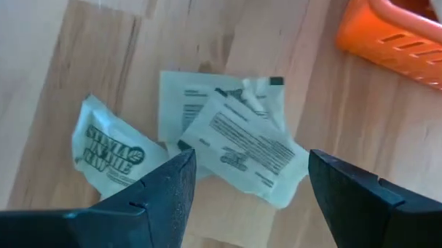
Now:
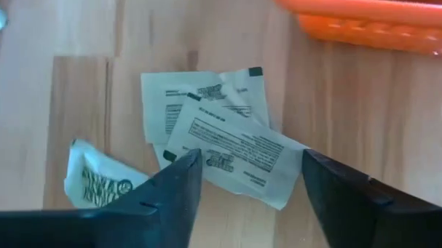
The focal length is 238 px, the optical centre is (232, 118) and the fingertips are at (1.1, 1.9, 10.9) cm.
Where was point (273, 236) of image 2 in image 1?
[270, 233]
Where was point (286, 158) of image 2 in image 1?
[294, 165]
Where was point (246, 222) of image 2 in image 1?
[248, 218]
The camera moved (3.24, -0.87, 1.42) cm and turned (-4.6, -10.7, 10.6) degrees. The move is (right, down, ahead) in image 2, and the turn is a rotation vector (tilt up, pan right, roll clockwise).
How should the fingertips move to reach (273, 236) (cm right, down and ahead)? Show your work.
Match in image 1: (270, 233)
Lens distortion: small
Corrected for the turn = (270, 233) rotated by (4.6, 10.7, -10.6) degrees = (335, 203)
Disparity in x = 335 − 273 = 62 px
Pixels from centre = 335 − 232 = 103 px
Depth = (focal length × move right − pixels from centre × move ahead) ÷ disparity = (238 × 3.24 − 103 × 1.42) ÷ 62 = (771.12 − 146.26) ÷ 62 = 624.86 ÷ 62 = 10.1 cm
Right of the camera = (x − centre x) × depth ÷ focal length = (273 − 232) × 10.1 ÷ 238 = 1.7 cm
Down from the camera = (y − centre y) × depth ÷ focal length = (236 − 118) × 10.1 ÷ 238 = 5.0 cm
From the fingertips = (right, down, depth) − fingertips = (1.7, 5.0, 10.1) − (1.1, 1.9, 10.9) = (0.6, 3.1, -0.8) cm
If I closed now, would that point be between the fingertips? no
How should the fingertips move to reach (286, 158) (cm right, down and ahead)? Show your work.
Match in image 1: (294, 165)
Lens distortion: small
Corrected for the turn = (294, 165) rotated by (4.6, 10.7, -10.6) degrees = (350, 131)
Disparity in x = 350 − 286 = 64 px
Pixels from centre = 350 − 232 = 118 px
Depth = (focal length × move right − pixels from centre × move ahead) ÷ disparity = (238 × 3.24 − 118 × 1.42) ÷ 64 = (771.12 − 167.56) ÷ 64 = 603.56 ÷ 64 = 9.4 cm
Right of the camera = (x − centre x) × depth ÷ focal length = (286 − 232) × 9.4 ÷ 238 = 2.1 cm
Down from the camera = (y − centre y) × depth ÷ focal length = (158 − 118) × 9.4 ÷ 238 = 1.6 cm
From the fingertips = (right, down, depth) − fingertips = (2.1, 1.6, 9.4) − (1.1, 1.9, 10.9) = (1.0, -0.3, -1.5) cm
If I closed now, would that point be between the fingertips? yes
